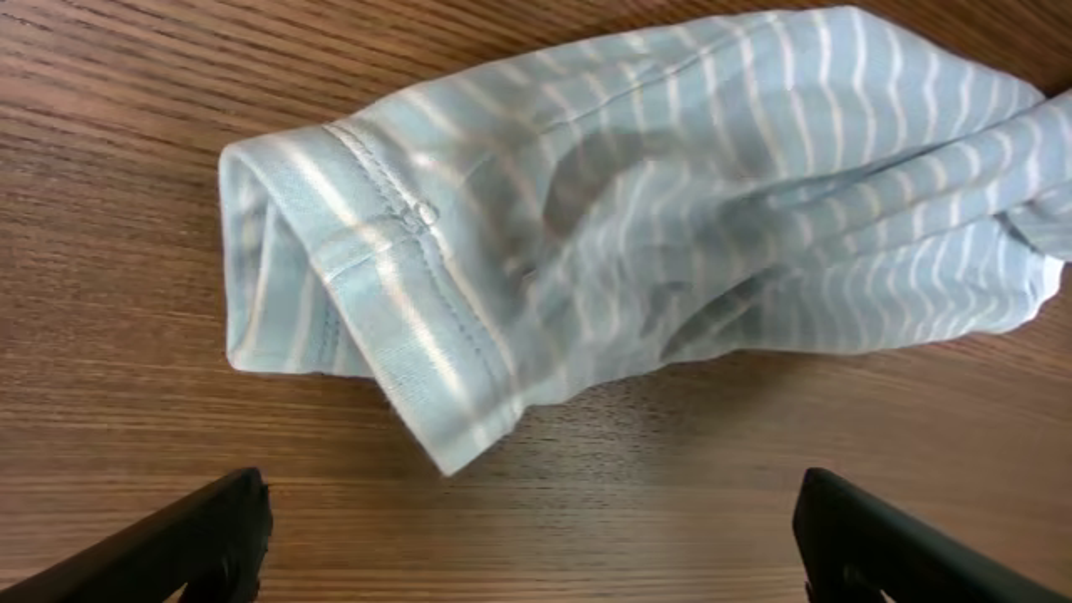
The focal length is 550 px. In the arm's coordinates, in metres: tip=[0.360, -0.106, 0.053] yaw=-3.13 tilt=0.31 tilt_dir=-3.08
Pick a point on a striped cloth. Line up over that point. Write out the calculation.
Striped cloth: pixel (623, 203)
Spot straight below the gripper: (462, 325)
Offset right in the image ≈ 0.039 m
Offset up in the image ≈ 0.036 m
Image right, in the arm's axes = (cos(yaw), sin(yaw)) = (cos(-3.13), sin(-3.13)) = (-1.000, -0.012)
Image up, in the arm's axes = (-sin(yaw), cos(yaw)) = (0.012, -1.000)
Move = offset right · image right + offset up · image up = 0.039 · (-1.000, -0.012) + 0.036 · (0.012, -1.000) = (-0.039, -0.036) m
Goal = tip + move = (0.360, -0.106) + (-0.039, -0.036) = (0.321, -0.142) m
Length of the move = √((-0.039)² + (-0.036)²) = 0.053 m
Lined up already (within 0.02 m)? 0.053 ≥ 0.02, so no
